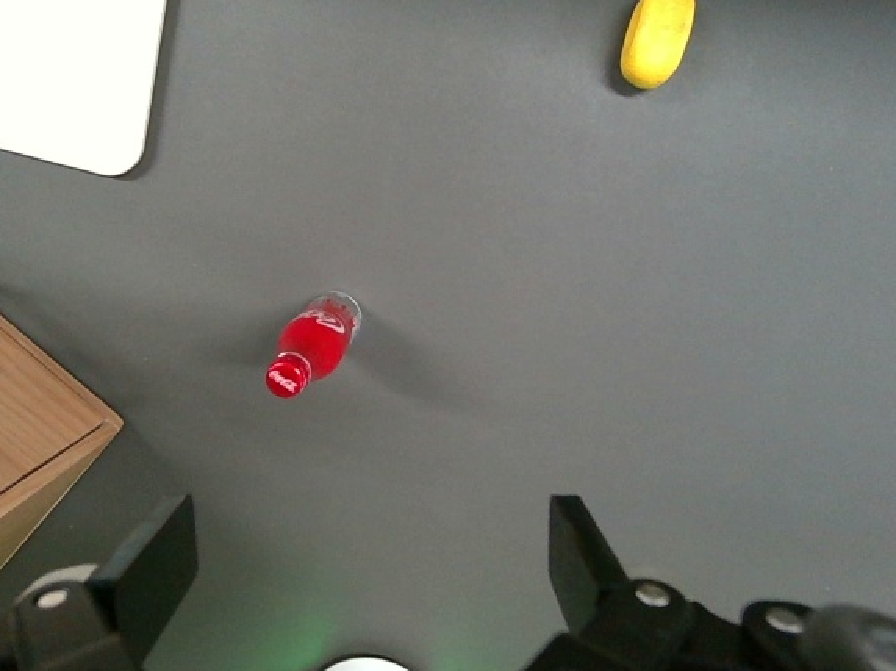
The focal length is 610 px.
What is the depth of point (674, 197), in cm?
56.0
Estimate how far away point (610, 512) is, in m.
0.629
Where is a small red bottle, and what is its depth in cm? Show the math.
Position in the image: (313, 340)
Edge pixels: (290, 322), (335, 367)
Span in the image = sqrt((335 - 290)^2 + (367 - 322)^2) = 64 px
Real span: about 5.1 cm
Depth = focal length * real span / span in the image = 610 * 5.1 / 64 = 48.6 cm
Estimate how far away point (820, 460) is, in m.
0.605
